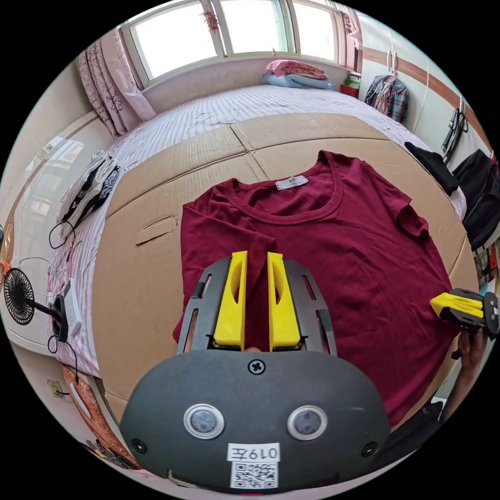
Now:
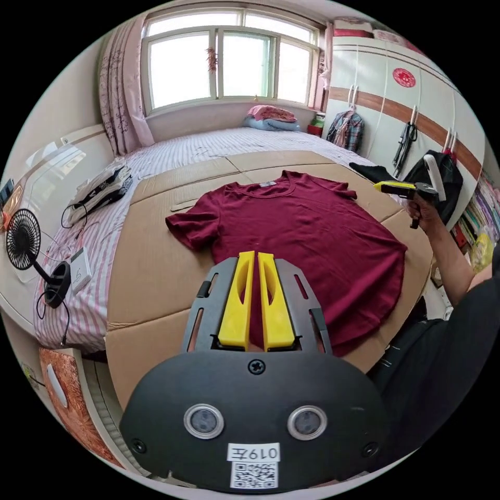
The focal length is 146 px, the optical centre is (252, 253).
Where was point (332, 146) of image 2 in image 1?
[375, 112]
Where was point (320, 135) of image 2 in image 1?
[357, 97]
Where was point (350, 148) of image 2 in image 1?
[394, 117]
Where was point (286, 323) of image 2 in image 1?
moved
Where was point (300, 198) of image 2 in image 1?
[351, 225]
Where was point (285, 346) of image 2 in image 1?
on the gripper
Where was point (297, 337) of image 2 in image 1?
on the gripper
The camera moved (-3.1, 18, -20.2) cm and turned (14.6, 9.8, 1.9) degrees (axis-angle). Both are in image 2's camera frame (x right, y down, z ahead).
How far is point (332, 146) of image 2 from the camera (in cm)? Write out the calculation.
In image 1: (375, 112)
Lens distortion: too large to triangulate
Estimated depth: about 114.2 cm
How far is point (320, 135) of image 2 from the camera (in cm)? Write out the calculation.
In image 1: (357, 97)
Lens distortion: too large to triangulate
Estimated depth: about 187.8 cm
